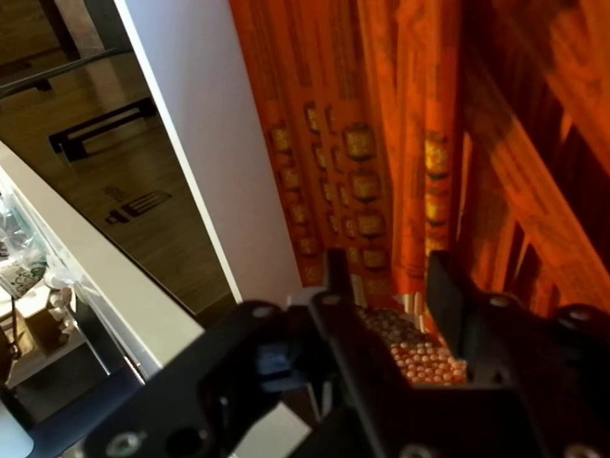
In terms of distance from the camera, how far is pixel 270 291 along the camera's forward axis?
0.338 m

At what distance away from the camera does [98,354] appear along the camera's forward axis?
0.959m

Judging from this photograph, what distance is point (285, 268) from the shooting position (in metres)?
0.343

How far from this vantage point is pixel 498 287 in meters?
0.217

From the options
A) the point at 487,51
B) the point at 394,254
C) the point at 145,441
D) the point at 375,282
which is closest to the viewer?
the point at 145,441

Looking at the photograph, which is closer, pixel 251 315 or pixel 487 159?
pixel 251 315

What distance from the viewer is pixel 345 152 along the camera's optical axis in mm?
267

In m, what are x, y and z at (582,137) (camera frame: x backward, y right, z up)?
(-0.149, 0.088, 0.029)

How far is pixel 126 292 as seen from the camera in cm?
41.0

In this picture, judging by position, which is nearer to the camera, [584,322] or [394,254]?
[584,322]

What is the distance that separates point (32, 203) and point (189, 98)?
21.68 inches

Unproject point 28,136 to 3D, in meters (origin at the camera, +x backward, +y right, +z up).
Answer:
(-1.153, -0.687, 0.230)

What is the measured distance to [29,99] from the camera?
1.748 metres

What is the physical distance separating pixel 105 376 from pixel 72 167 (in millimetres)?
462

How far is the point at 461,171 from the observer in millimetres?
194

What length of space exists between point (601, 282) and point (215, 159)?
204 mm

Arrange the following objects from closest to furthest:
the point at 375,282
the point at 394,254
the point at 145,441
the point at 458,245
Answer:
1. the point at 145,441
2. the point at 458,245
3. the point at 394,254
4. the point at 375,282

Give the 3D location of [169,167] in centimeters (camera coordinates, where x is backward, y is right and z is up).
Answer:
(-69.1, -20.2, 9.1)

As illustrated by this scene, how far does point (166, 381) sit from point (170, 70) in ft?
0.638

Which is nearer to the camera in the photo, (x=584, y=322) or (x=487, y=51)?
(x=584, y=322)

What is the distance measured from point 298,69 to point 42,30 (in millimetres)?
4512

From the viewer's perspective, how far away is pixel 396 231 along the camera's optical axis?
0.262 metres

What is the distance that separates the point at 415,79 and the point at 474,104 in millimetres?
30
